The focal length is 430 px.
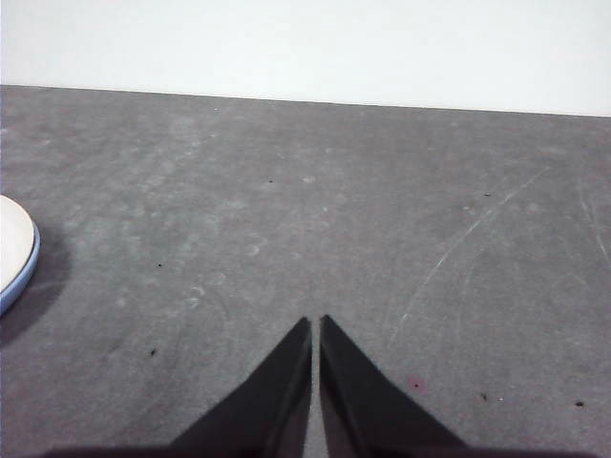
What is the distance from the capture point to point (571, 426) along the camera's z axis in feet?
0.76

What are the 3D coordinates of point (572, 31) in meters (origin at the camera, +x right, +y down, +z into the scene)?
(0.366, -0.277, 0.609)

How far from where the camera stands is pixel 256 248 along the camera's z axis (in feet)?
1.18

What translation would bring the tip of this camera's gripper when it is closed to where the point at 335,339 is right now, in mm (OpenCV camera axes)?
(4, -2, -18)

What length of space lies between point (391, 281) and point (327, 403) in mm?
232

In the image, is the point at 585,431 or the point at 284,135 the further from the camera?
the point at 284,135

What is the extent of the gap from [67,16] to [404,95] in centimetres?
53.5

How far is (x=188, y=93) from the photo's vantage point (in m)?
0.71

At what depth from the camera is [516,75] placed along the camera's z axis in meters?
0.65

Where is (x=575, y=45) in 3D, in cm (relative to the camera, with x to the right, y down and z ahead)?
(37.6, -26.2, 61.8)

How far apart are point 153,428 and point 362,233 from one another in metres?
0.23

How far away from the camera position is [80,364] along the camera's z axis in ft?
0.84

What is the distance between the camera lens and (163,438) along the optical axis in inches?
8.65

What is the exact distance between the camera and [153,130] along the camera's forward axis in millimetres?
580

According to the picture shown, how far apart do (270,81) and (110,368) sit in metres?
0.54

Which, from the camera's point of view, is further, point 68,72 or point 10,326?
point 68,72

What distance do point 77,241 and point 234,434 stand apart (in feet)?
1.13

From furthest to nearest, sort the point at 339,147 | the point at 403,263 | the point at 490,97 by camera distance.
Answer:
the point at 490,97
the point at 339,147
the point at 403,263

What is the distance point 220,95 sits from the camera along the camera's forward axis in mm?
708

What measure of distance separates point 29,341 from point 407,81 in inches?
23.31

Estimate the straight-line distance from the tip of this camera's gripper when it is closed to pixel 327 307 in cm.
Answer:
18.2

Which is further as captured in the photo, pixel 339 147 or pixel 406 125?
pixel 406 125

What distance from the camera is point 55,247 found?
35.3 centimetres

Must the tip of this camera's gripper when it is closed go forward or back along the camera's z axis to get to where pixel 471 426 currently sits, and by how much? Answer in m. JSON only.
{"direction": "forward", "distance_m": 0.107}

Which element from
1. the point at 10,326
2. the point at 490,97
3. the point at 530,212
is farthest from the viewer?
the point at 490,97

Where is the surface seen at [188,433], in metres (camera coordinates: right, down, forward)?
(-0.020, 0.033, 0.070)

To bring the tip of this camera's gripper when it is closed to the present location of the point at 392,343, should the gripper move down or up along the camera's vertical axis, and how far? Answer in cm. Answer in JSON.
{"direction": "down", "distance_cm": 4.5}
